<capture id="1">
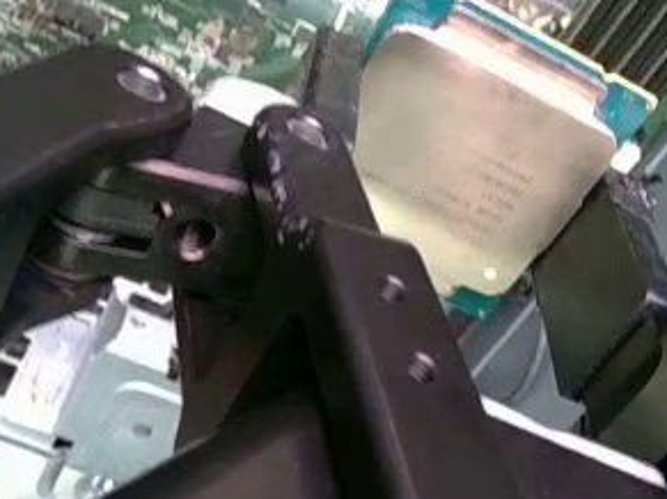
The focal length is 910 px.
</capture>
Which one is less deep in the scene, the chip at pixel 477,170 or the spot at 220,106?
the spot at 220,106

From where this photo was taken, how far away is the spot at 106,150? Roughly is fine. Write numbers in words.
nine centimetres

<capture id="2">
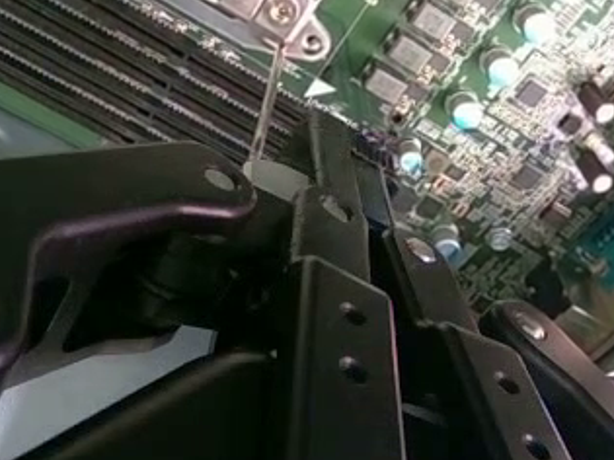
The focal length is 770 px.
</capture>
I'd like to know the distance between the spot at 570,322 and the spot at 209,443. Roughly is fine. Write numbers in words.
seventeen centimetres

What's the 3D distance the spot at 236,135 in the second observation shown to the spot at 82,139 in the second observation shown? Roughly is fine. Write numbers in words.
four centimetres

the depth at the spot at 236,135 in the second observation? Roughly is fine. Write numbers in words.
twenty-two centimetres

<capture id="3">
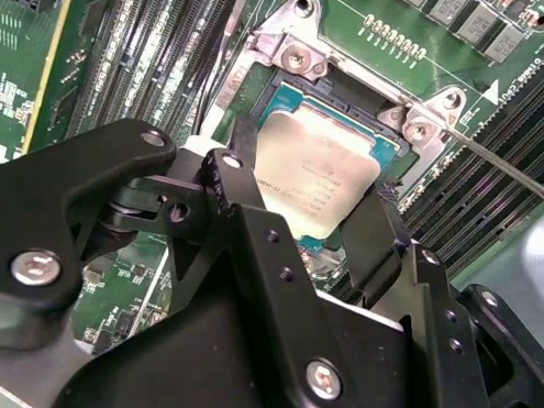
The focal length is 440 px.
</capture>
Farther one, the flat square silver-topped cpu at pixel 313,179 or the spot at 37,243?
the flat square silver-topped cpu at pixel 313,179

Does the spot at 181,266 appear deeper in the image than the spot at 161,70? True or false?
false

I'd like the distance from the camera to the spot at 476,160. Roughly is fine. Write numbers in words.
fifteen centimetres

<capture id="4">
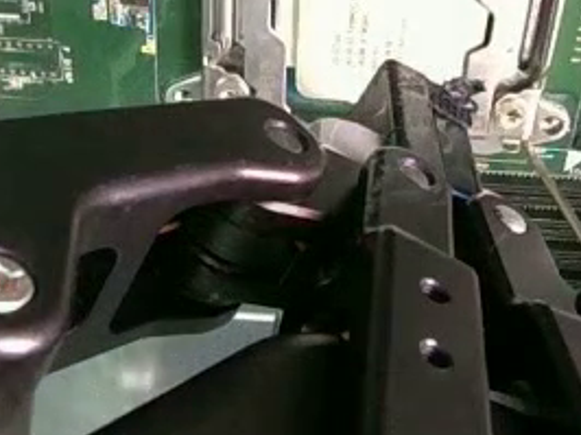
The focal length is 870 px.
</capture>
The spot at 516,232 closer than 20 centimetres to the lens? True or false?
true

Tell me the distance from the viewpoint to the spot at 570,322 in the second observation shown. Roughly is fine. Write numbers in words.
twenty-two centimetres

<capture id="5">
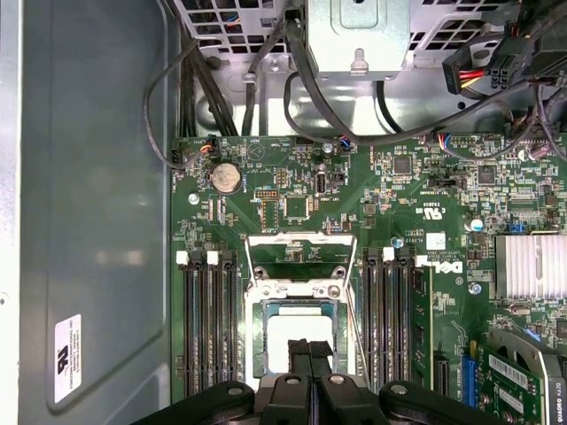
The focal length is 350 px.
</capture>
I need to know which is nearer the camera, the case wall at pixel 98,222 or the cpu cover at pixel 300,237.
the case wall

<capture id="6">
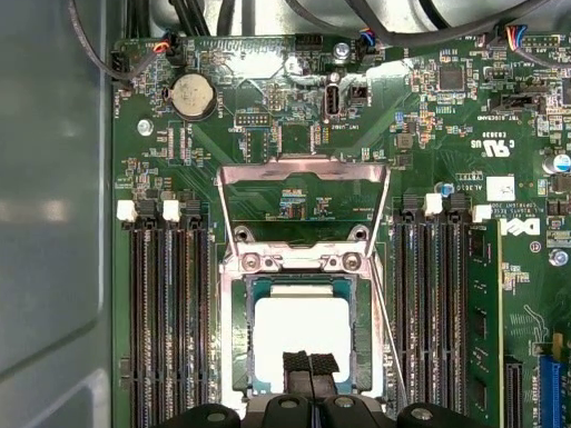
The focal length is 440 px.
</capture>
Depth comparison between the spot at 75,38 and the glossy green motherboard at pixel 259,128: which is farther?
the glossy green motherboard at pixel 259,128

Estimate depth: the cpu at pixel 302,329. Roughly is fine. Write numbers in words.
twenty centimetres

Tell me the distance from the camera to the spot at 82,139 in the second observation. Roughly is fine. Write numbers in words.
twenty-two centimetres

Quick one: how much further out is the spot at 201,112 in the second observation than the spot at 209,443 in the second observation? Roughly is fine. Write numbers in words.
fourteen centimetres

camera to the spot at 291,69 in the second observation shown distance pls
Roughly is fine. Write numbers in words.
twenty-one centimetres

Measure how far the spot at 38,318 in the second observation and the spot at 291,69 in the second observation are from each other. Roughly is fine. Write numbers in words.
thirteen centimetres

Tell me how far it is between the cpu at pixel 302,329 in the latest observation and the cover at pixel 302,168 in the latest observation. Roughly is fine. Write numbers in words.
seven centimetres

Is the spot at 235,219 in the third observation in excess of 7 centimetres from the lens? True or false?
true

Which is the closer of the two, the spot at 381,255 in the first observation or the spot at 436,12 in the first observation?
the spot at 381,255 in the first observation

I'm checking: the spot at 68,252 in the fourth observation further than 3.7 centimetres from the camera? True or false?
true

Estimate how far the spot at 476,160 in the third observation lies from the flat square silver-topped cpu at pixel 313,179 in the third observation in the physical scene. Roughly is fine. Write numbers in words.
six centimetres

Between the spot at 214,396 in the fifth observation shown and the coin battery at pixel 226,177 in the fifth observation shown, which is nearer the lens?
the spot at 214,396 in the fifth observation shown

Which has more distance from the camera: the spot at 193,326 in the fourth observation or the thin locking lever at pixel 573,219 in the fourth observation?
the thin locking lever at pixel 573,219 in the fourth observation

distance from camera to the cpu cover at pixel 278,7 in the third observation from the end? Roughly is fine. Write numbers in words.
twenty centimetres

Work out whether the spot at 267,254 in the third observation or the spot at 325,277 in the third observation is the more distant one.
the spot at 325,277 in the third observation

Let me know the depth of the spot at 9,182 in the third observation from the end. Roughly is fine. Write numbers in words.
eight centimetres

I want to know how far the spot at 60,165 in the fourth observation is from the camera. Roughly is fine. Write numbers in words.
nine centimetres

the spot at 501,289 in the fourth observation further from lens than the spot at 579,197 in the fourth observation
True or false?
false

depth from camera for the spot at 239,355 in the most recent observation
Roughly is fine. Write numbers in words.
twenty-one centimetres

